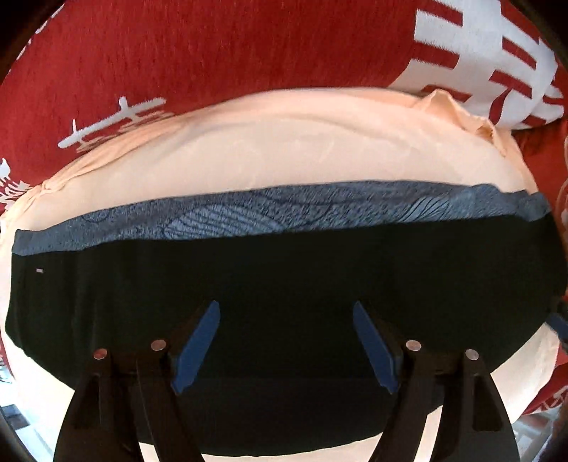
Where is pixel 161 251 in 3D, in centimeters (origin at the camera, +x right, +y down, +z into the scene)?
(-9.7, 0.9, 15.2)

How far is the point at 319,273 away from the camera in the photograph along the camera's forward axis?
139mm

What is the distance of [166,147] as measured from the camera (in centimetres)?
17.0

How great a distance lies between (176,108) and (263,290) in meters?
0.179

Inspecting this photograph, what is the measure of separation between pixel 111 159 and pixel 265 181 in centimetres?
20.0

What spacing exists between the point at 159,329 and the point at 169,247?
6.4cm

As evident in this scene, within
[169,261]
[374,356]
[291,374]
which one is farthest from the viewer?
[169,261]

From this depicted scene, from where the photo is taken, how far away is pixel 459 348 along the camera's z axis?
0.357 ft

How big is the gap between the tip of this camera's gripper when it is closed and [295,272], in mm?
19

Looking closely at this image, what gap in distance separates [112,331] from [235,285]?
0.429 ft

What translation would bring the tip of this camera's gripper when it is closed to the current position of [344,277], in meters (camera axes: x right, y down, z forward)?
(0.039, -0.011, 0.007)

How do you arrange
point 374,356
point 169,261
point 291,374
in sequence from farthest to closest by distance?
point 169,261 > point 291,374 > point 374,356

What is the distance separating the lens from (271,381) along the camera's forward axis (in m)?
0.118

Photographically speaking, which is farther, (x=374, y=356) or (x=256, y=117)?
(x=256, y=117)

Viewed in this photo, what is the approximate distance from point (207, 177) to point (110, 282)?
132mm

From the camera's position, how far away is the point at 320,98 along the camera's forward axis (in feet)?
0.494

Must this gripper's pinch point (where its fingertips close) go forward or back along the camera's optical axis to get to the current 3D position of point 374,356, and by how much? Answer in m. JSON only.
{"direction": "back", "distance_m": 0.048}

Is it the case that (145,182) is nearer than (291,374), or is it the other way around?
(291,374)

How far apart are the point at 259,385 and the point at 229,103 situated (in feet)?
0.734

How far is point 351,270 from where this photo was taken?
0.138m

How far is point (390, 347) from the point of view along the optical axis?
71 mm

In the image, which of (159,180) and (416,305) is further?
(159,180)

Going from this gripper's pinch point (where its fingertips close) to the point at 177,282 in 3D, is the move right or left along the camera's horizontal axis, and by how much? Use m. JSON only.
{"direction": "left", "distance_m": 0.079}

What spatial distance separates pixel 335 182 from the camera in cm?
14.6

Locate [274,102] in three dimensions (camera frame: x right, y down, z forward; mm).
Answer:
(-9, -115, 156)

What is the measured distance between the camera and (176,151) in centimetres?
16.7

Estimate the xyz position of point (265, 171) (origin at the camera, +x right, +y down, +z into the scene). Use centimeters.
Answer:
(-1.4, -5.0, 15.2)
